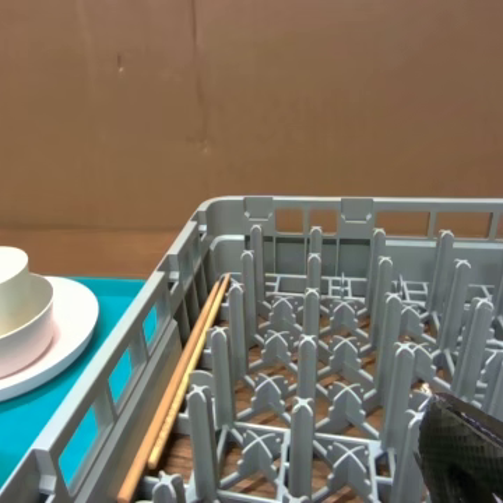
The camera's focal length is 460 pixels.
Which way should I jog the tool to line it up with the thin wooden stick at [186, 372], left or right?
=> left
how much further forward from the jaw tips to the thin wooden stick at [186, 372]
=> around 0.203 m
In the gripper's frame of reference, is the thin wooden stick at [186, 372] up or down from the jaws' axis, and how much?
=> down 0.157 m
